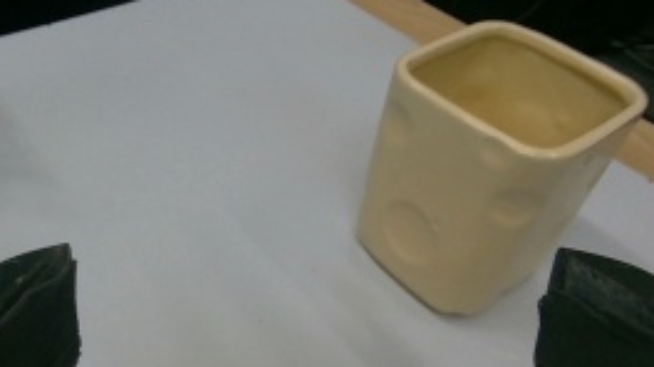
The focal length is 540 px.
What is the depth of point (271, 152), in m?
0.352
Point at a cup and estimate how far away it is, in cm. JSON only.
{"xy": [494, 169], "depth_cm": 19.9}
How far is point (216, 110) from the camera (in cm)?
37.9
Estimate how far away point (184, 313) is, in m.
0.270
